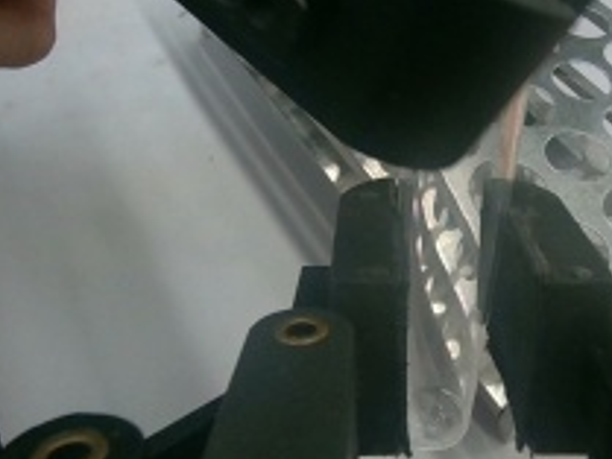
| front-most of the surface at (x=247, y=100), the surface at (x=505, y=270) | the surface at (x=505, y=270) |
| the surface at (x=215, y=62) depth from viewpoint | 12.3 inches |
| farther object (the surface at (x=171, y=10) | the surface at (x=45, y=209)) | the surface at (x=171, y=10) |
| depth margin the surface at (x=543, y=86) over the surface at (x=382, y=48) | 5.0 inches |
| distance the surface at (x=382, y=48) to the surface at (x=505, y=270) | 1.7 inches |
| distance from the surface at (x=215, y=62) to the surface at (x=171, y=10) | 1.9 inches |
